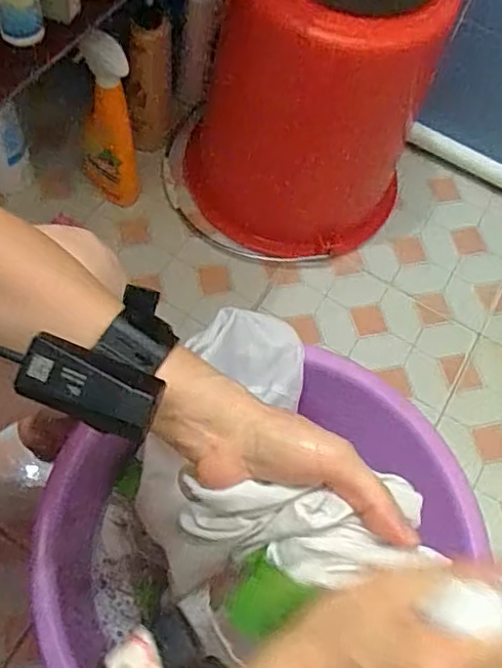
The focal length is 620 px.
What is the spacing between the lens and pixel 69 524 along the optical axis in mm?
730

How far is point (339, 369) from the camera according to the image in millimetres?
701

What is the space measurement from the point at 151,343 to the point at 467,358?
72.4 centimetres

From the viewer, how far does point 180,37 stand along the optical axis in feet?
3.16

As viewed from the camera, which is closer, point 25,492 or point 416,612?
point 416,612

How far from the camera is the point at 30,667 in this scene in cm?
69.5

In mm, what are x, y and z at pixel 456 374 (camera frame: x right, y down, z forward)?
(300, 61, 938)

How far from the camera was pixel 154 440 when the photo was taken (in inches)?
26.60

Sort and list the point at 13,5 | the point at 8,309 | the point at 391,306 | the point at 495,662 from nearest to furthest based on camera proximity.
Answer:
the point at 495,662 → the point at 8,309 → the point at 13,5 → the point at 391,306

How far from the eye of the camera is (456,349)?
960 millimetres

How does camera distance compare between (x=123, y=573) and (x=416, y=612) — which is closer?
(x=416, y=612)

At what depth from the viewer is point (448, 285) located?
101.2 centimetres

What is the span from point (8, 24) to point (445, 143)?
75.6 cm

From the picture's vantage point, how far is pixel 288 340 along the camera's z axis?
2.323 feet

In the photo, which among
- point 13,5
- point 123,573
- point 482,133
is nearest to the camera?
point 13,5

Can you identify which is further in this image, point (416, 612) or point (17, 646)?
point (17, 646)

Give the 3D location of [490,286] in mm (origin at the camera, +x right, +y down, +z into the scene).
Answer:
(379, -76, 1021)

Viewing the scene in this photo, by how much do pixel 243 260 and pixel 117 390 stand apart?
0.69 meters

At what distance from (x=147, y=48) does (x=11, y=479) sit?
632mm

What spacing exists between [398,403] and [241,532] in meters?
0.38

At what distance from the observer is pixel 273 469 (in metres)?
0.33

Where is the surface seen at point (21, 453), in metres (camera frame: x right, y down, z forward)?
(-0.296, 0.153, 0.766)

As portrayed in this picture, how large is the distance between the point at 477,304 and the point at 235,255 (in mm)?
391
